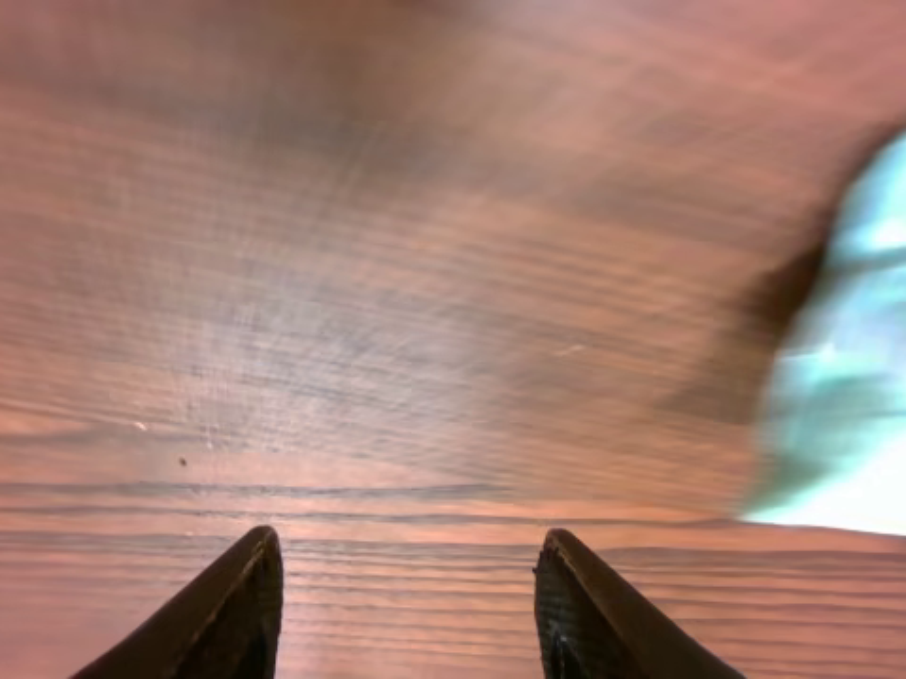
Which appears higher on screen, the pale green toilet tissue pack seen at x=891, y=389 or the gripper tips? the pale green toilet tissue pack seen at x=891, y=389
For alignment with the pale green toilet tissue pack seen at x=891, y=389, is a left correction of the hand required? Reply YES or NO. NO
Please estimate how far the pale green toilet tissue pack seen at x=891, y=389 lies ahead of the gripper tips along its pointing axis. 6.7 centimeters
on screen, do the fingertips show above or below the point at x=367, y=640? above
